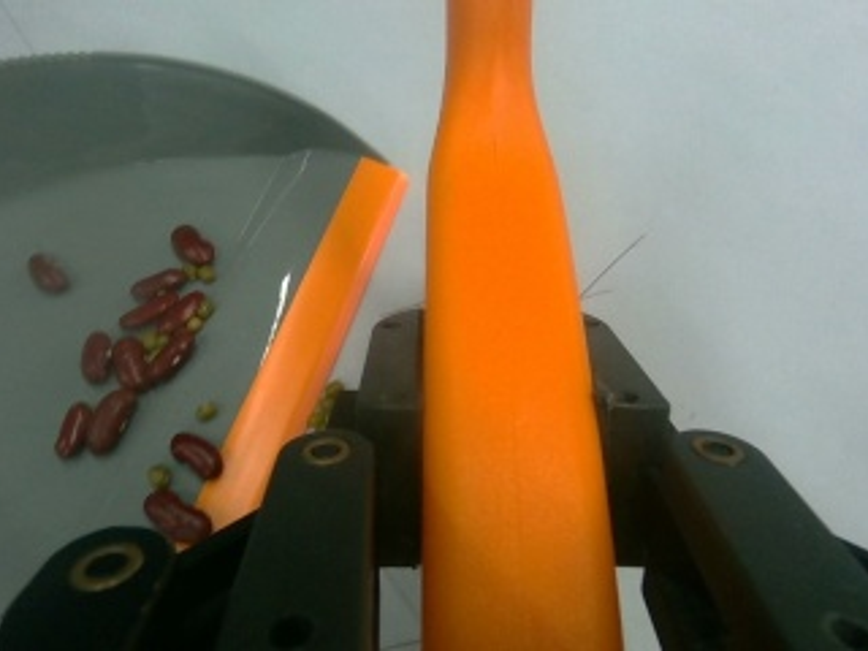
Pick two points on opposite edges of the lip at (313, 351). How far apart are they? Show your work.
Real span ≈ 1.8 cm
Edge pixels: (276, 334), (335, 362)
Span in pixels = √((335 - 276)² + (362 - 334)²) = 65 px
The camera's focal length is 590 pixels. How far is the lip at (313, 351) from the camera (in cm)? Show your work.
Depth = focal length · real span / span in pixels = 590 · 1.8 / 65 = 16.3 cm
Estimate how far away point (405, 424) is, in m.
0.078
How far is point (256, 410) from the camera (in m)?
0.152
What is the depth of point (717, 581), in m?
0.056
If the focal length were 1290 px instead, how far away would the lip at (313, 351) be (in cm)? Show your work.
Depth = focal length · real span / span in pixels = 1290 · 1.8 / 65 = 35.7 cm
